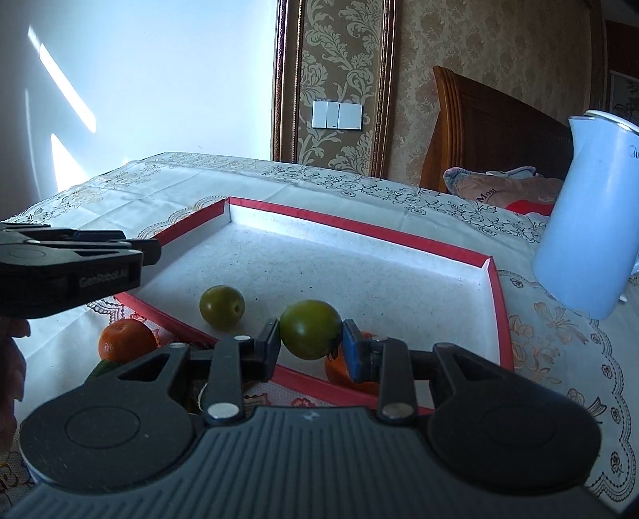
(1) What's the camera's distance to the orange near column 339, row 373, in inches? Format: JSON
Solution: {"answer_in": 6.5}
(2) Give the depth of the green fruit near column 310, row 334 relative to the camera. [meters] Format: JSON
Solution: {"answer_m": 0.131}
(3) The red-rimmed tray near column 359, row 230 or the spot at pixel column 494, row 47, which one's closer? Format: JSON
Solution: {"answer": "red-rimmed tray near column 359, row 230"}
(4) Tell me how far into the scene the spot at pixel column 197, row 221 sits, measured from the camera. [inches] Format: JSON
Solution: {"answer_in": 12.8}
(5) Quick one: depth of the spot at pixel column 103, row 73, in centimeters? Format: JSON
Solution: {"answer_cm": 65.2}
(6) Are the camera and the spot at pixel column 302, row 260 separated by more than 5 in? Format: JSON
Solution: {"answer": true}
